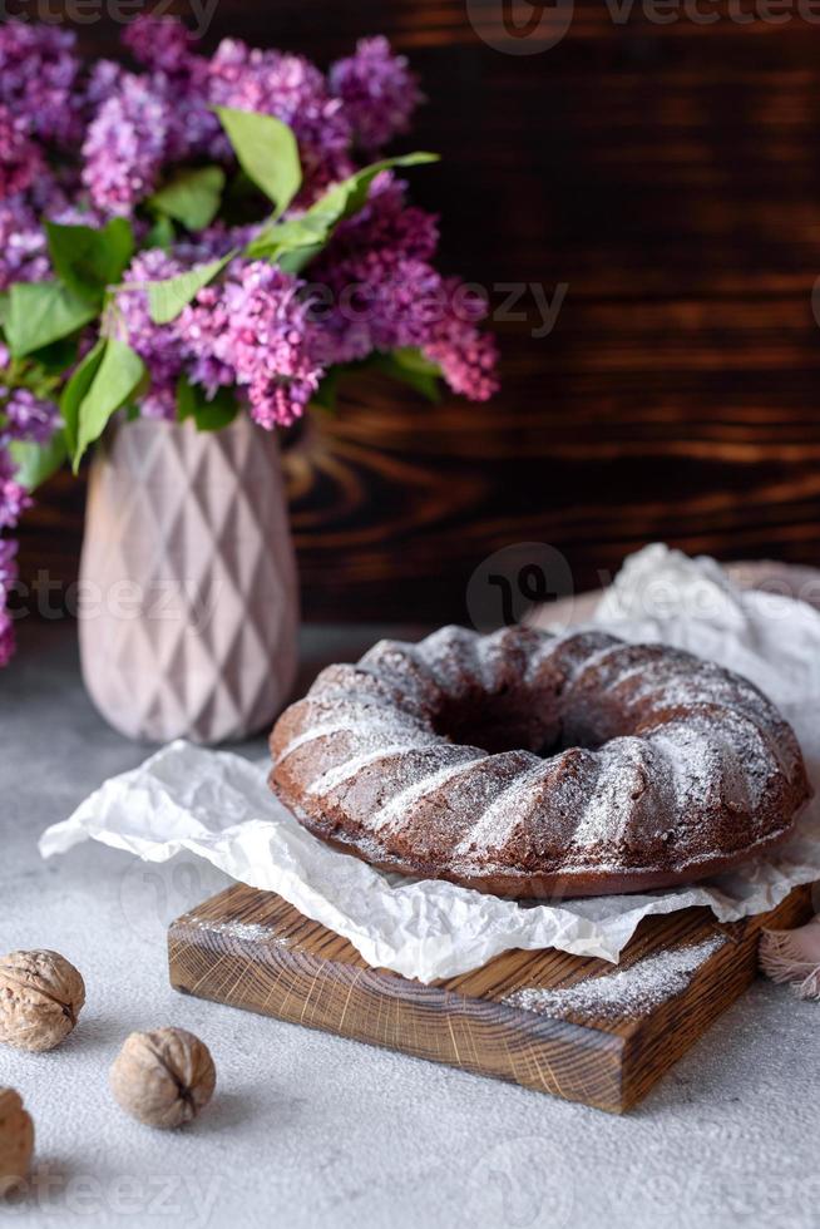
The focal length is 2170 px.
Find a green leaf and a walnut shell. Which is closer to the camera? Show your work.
Green leaf: pixel (322, 216), depth: about 104.5 cm
Walnut shell: pixel (163, 1076), depth: about 82.9 cm
Depths: 82.9 < 104.5
Answer: walnut shell
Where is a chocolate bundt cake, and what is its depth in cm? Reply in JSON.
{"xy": [538, 763], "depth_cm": 93.2}
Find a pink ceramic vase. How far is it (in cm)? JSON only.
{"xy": [187, 583], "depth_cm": 116.4}
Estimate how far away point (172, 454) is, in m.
1.148
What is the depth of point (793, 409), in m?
1.367
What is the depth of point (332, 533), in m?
1.421
